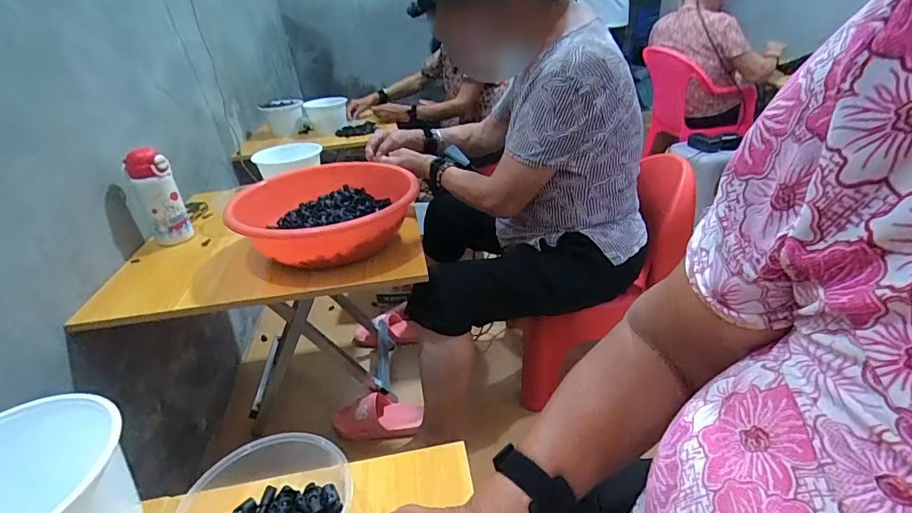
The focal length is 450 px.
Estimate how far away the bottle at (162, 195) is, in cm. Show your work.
Edges: (138, 147), (181, 243)
Physical size ≈ 21.2 cm
Size in pixels = √((181 - 138)² + (243 - 147)²) = 105 px
Distance = focal length · physical size / size in pixels = 450 · 21.2 / 105 = 90.9 cm
